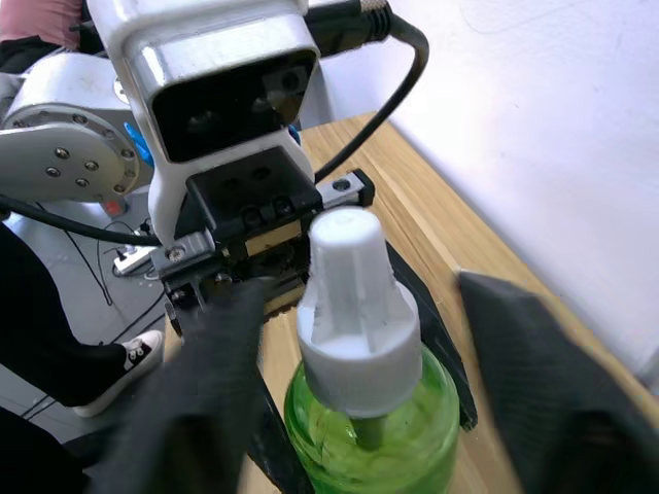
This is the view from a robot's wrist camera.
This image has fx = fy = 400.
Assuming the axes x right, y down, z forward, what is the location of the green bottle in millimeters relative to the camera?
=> (9, 36, 91)
